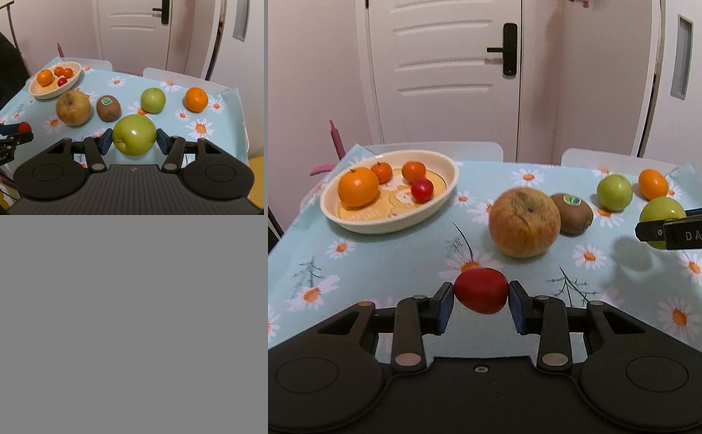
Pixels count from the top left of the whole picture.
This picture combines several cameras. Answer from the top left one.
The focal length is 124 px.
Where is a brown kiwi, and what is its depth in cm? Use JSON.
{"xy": [108, 108], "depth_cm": 22.9}
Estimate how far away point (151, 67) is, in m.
1.283
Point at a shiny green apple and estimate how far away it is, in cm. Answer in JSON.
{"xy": [134, 134], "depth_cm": 11.5}
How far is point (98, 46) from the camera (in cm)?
132.3
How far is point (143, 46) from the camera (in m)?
1.153
